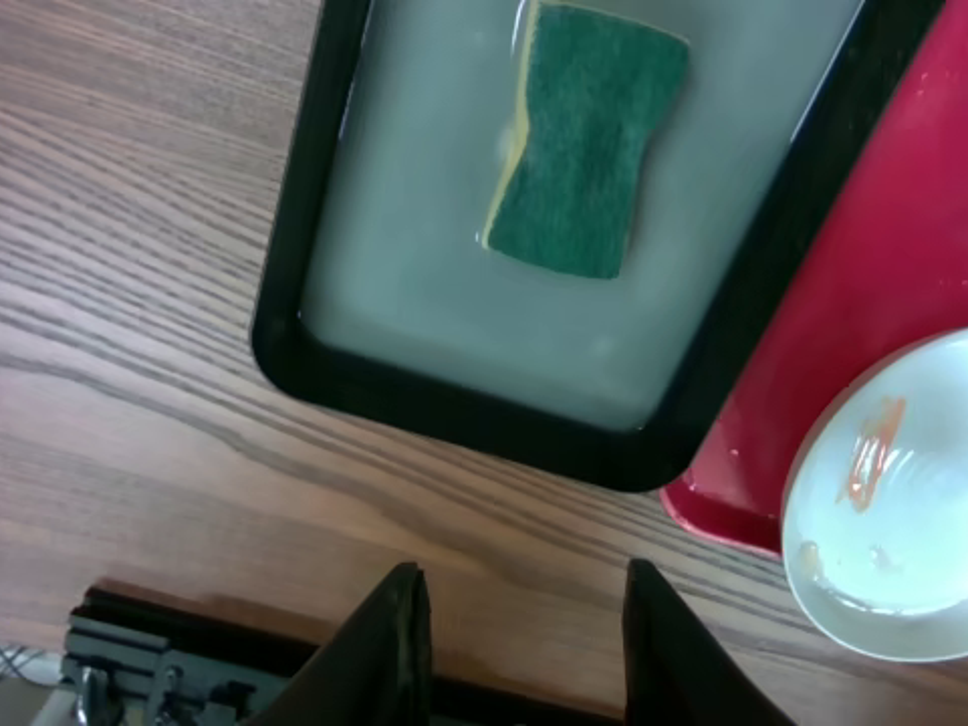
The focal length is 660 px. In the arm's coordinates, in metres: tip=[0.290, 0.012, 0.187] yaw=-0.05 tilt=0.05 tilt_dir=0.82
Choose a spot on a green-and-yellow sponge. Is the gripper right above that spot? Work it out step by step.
Green-and-yellow sponge: at (603, 67)
Spot straight below the gripper: (510, 255)
Gap right in the image ~ 0.031 m
Gap up in the image ~ 0.073 m
Image right, in the arm's axes = (cos(yaw), sin(yaw)) = (cos(-0.05), sin(-0.05)) = (0.999, -0.050)
Image up, in the arm's axes = (-sin(yaw), cos(yaw)) = (0.050, 0.999)
Move = gap right * image right + gap up * image up = 0.031 * (0.999, -0.050) + 0.073 * (0.050, 0.999) = (0.035, 0.071) m
Target = tip + move = (0.290, 0.012) + (0.035, 0.071) = (0.325, 0.083) m
Length of the move = sqrt(0.035**2 + 0.071**2) = 0.079 m
Lined up (within 0.02 m)? 0.079 >= 0.02, so no
